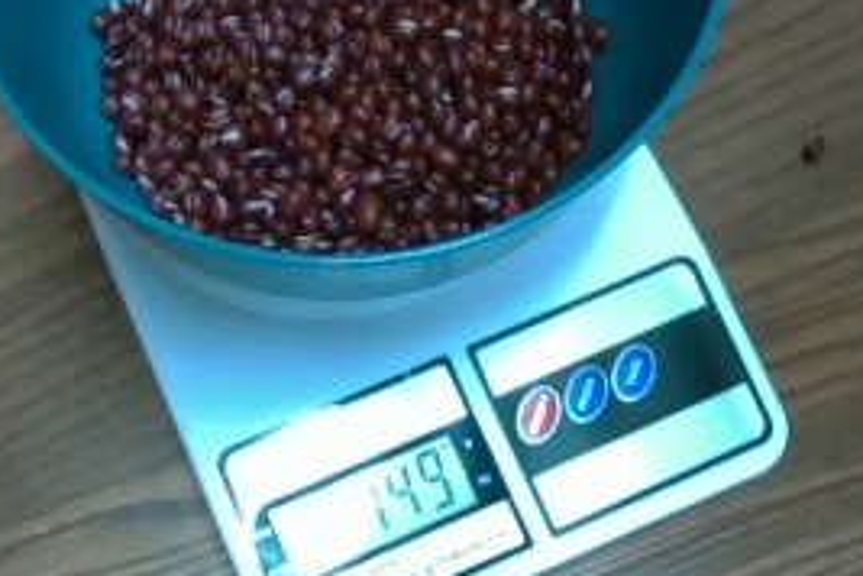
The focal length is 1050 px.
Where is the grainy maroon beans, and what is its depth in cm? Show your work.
Location: (350, 40)
Endpoints: (101, 56), (596, 56)
Size in pixels = 596 − 101 = 495 px
Physical size ≈ 12.9 cm
Distance = focal length × physical size ÷ size in pixels = 1050 × 12.9 ÷ 495 = 27.4 cm
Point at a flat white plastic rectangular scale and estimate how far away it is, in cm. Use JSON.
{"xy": [496, 461], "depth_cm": 28.0}
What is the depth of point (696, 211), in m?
0.315
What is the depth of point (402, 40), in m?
0.266
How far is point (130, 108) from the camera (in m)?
0.269
